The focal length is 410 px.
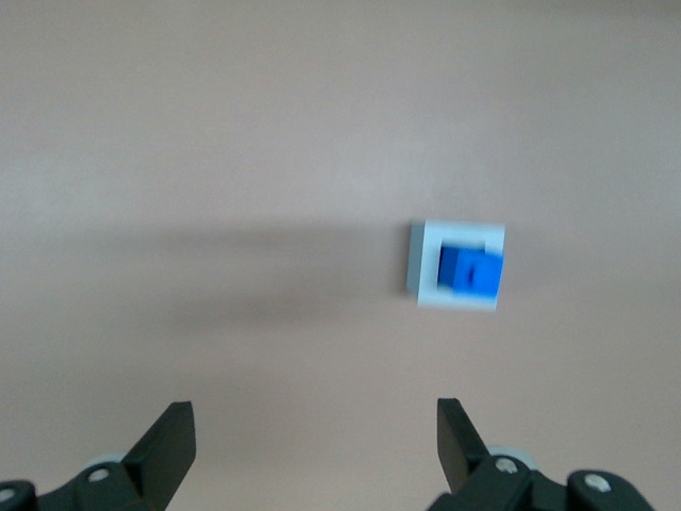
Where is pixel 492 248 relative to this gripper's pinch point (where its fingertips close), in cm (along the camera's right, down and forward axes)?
(17.4, -6.2, 30.4)

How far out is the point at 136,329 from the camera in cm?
53.5

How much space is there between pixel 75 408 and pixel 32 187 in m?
0.294

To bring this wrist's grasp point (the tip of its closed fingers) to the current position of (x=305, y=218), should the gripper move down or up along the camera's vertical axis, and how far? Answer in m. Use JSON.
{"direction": "up", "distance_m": 0.101}

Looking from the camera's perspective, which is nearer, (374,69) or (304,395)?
(374,69)

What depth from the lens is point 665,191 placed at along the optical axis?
53.6 centimetres

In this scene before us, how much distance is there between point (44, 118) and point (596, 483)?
2.093 ft

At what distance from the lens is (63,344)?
535 millimetres

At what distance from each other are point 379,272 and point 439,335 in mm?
119

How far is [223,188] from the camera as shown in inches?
20.48

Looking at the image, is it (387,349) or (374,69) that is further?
(387,349)

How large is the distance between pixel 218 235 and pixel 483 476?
1.580ft

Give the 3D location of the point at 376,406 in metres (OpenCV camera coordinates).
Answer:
(0.042, 0.203, 0.554)

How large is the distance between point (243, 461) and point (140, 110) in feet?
1.574

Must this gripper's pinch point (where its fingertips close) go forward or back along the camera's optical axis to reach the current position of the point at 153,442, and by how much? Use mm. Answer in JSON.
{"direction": "back", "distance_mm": 41}

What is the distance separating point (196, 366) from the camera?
543 mm

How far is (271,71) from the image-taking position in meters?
0.507

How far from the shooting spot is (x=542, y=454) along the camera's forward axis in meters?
0.567

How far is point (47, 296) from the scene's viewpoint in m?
0.528

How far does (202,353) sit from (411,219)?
326mm

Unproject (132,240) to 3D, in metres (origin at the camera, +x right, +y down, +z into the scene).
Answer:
(-0.273, -0.021, 0.524)

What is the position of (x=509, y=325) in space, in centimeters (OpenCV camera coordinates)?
(21.9, 9.2, 54.7)

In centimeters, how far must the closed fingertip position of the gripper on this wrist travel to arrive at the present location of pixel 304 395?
42.0

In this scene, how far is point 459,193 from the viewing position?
52.9 cm
